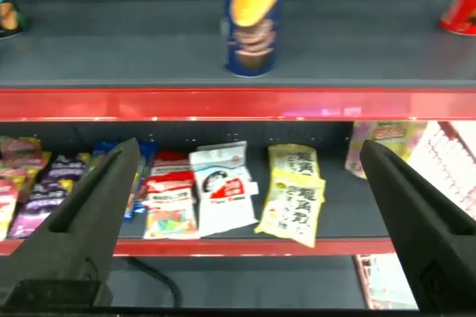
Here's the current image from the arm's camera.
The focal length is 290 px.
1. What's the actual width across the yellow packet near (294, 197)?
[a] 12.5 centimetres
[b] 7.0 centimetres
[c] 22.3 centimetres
[a]
